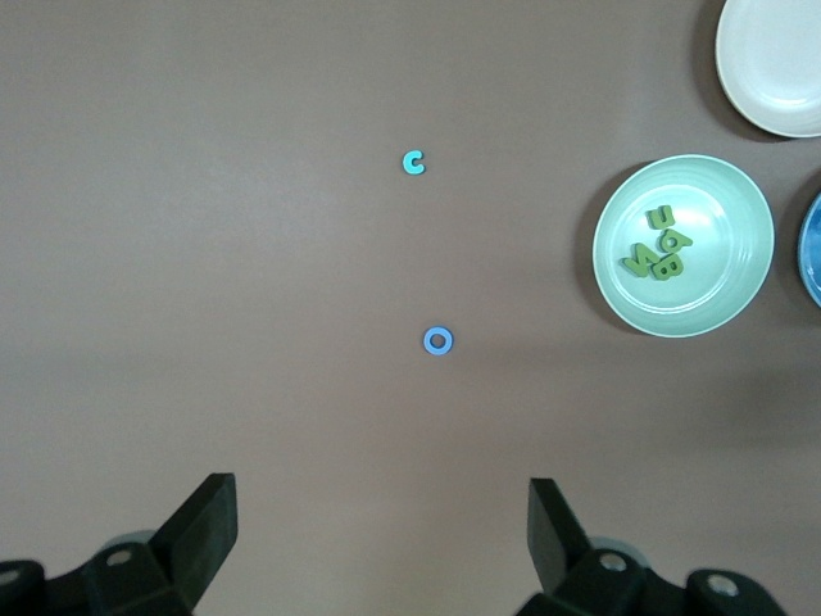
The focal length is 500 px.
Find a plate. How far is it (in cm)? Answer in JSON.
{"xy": [685, 236], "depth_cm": 55.5}
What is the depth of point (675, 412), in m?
0.595
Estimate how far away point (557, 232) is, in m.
0.561
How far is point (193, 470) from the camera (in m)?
0.609
